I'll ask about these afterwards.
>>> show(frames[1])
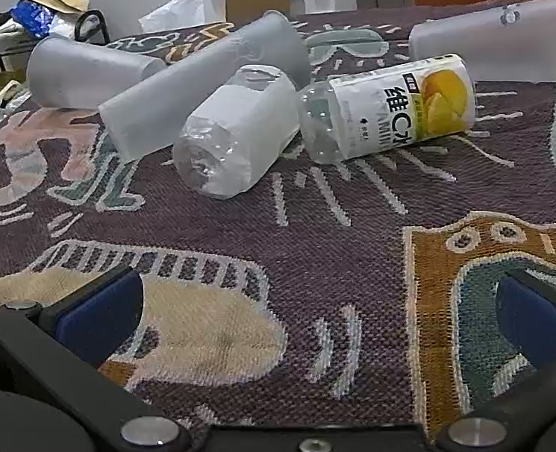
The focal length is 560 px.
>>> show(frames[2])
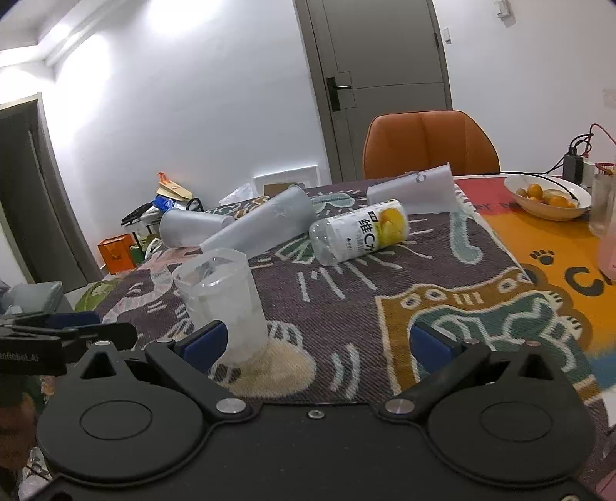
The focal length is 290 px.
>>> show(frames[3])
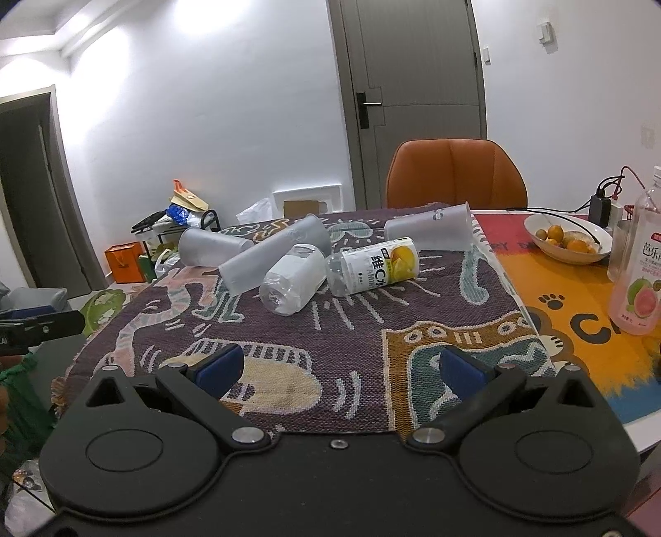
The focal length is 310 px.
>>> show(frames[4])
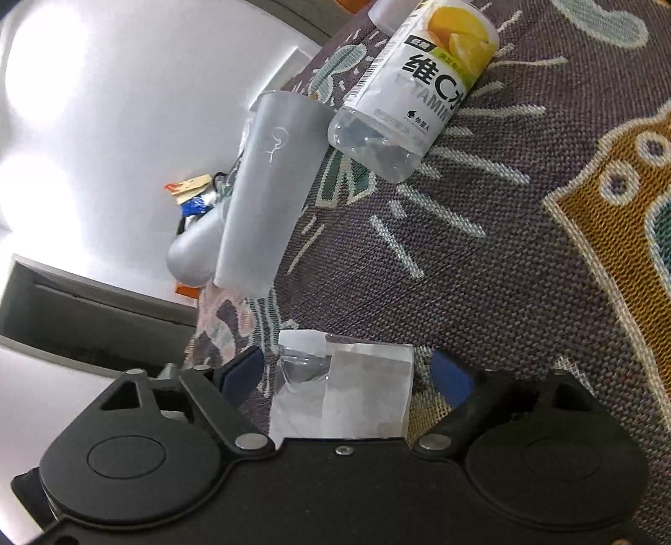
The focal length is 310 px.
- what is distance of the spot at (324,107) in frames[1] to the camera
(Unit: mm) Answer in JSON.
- {"estimate_mm": 388}
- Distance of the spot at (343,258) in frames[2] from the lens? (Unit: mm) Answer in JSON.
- {"estimate_mm": 375}
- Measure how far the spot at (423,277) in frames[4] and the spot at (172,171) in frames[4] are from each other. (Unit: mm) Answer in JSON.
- {"estimate_mm": 2026}
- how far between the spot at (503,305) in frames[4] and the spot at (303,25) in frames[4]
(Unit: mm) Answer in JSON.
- {"estimate_mm": 1676}
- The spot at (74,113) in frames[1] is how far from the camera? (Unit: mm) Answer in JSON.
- {"estimate_mm": 577}
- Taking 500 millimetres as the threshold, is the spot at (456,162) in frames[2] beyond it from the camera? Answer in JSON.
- {"estimate": true}
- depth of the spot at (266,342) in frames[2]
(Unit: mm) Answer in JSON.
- {"estimate_mm": 277}
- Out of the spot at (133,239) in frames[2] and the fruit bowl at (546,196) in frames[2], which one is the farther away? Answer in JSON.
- {"estimate": "spot at (133,239) in frames[2]"}
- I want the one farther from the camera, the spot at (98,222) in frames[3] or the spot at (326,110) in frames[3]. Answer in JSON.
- {"estimate": "spot at (98,222) in frames[3]"}
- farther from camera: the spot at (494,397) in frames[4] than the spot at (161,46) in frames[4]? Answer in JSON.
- {"estimate": false}
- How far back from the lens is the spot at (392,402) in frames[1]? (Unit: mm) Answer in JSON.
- {"estimate_mm": 252}
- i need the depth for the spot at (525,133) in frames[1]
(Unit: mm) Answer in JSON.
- {"estimate_mm": 401}
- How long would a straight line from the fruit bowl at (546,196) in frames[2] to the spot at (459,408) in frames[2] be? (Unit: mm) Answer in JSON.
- {"estimate_mm": 566}
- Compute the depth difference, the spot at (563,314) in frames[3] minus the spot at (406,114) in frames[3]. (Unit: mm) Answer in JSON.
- {"estimate_mm": -1308}
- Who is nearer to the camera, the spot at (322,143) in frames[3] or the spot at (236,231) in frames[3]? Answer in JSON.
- {"estimate": "spot at (236,231) in frames[3]"}
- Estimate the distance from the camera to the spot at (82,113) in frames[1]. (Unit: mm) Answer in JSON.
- {"estimate_mm": 571}
